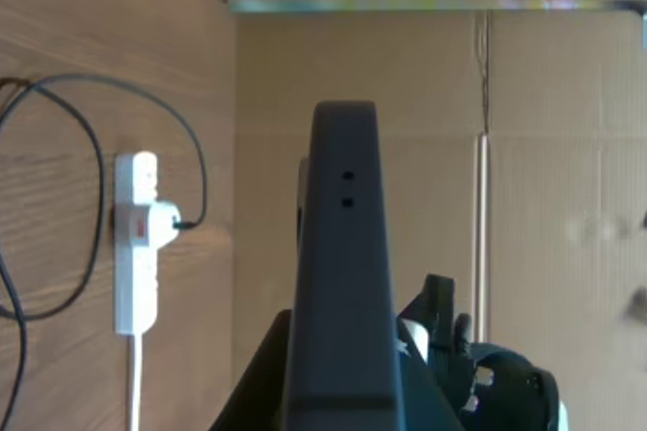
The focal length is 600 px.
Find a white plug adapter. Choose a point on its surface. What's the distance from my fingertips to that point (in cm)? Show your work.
Where the fingertips would meet: at (344, 341), depth ≈ 9.5 cm
White plug adapter: at (146, 214), depth ≈ 65.6 cm
Forward = object depth - fingertip depth = 65.6 - 9.5 = 56.1 cm
Right of the fingertips ≈ -22.2 cm
Down from the fingertips ≈ 5.9 cm
Distance = sqrt(forward^2 + right^2 + down^2) = sqrt(56.1^2 + (-22.2)^2 + 5.9^2) = 60.6 cm
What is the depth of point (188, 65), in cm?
87.2
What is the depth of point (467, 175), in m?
1.01
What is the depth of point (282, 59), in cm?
106.8
